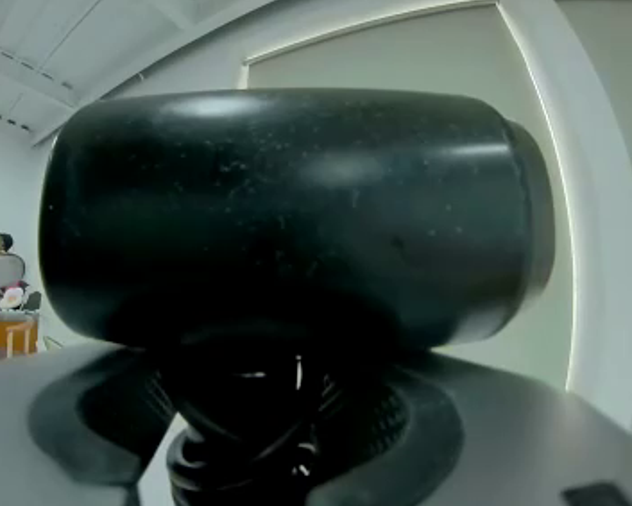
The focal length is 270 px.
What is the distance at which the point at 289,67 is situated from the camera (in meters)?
1.410

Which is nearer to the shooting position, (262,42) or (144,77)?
(262,42)

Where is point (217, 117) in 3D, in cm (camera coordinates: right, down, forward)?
(-2.3, -3.2, 5.5)

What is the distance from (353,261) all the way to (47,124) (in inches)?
163.81

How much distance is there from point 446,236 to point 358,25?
1774 mm

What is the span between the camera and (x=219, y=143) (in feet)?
0.177

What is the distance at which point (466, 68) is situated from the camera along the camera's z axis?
1131 millimetres

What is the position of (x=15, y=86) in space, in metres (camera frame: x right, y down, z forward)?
(-3.110, -1.616, 1.334)

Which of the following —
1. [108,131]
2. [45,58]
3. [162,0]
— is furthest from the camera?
[45,58]

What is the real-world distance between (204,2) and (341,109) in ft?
6.823

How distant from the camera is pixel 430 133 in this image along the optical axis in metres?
0.066

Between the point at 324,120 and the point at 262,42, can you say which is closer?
the point at 324,120

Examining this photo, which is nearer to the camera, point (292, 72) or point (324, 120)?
point (324, 120)

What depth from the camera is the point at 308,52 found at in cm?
137.7

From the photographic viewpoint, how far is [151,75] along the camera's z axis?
1597 millimetres

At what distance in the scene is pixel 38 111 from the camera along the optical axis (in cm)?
185.3

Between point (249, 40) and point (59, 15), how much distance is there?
61.24 inches

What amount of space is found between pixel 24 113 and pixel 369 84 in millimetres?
4050

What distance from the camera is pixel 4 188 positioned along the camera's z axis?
79.41 inches

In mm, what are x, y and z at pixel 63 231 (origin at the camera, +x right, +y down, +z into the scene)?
(-58, -2, 46)

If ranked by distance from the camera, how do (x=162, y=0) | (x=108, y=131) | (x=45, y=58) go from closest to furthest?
1. (x=108, y=131)
2. (x=162, y=0)
3. (x=45, y=58)

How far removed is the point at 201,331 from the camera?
68 mm

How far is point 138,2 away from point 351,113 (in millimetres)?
2216
